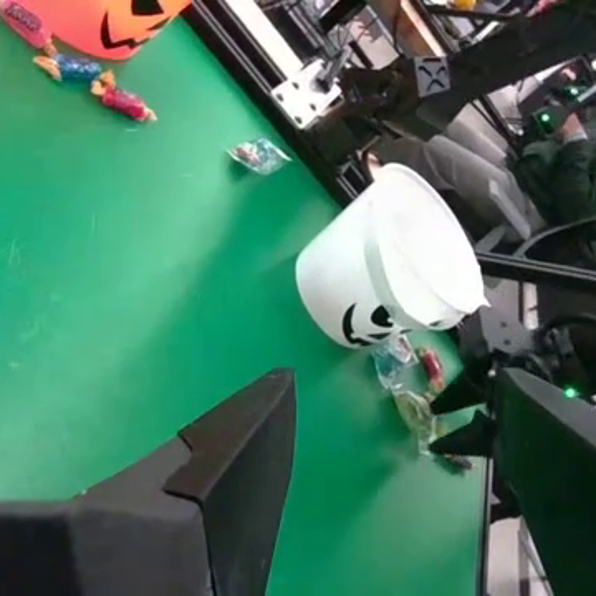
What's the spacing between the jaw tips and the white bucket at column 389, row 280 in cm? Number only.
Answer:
30.7
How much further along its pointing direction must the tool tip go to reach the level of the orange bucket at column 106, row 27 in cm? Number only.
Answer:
34.0
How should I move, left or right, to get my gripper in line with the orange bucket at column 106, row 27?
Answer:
left
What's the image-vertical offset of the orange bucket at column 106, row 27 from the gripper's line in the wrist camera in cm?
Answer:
up: 11.2
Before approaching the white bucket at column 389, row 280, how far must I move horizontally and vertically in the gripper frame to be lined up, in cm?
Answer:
right: 1.6 and down: 7.0
